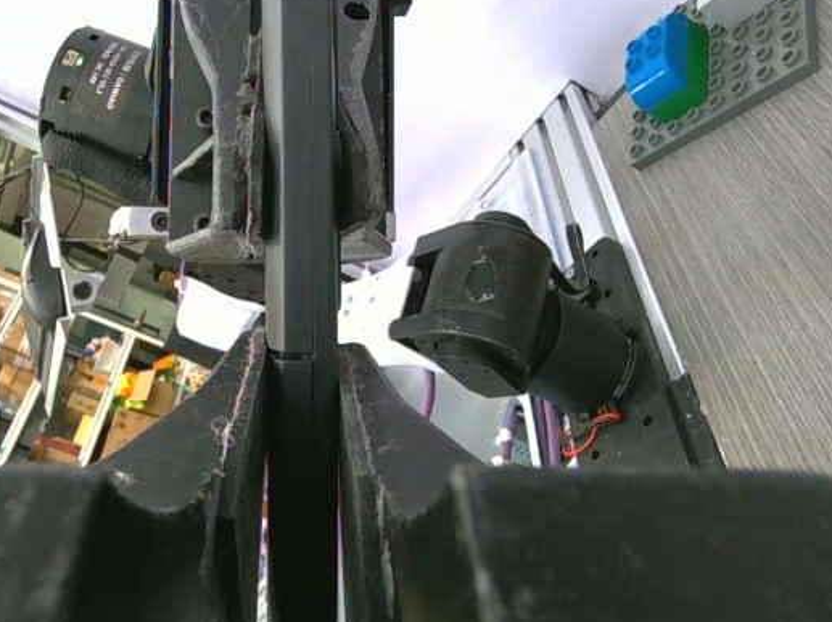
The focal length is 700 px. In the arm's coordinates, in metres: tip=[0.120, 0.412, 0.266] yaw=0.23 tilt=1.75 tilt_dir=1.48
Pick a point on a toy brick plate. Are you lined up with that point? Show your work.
Toy brick plate: at (761, 53)
Where the gripper would land, going straight down: right of the image
Error right in the image ≈ 0.133 m, after correcting for the viewing angle (in raw pixels, the point is left of the landing spot)
Error up in the image ≈ 0.303 m
Image right, in the arm's axes = (cos(yaw), sin(yaw)) = (cos(0.23), sin(0.23)) = (0.974, 0.228)
Image up, in the arm's axes = (-sin(yaw), cos(yaw)) = (-0.228, 0.974)
Move = error right × image right + error up × image up = 0.133 × (0.974, 0.228) + 0.303 × (-0.228, 0.974) = (0.060, 0.325) m
Goal = tip + move = (0.120, 0.412) + (0.060, 0.325) = (0.180, 0.737) m
Length of the move = √(0.060² + 0.325²) = 0.330 m
Lined up (within 0.02 m)? 0.330 ≥ 0.02, so no
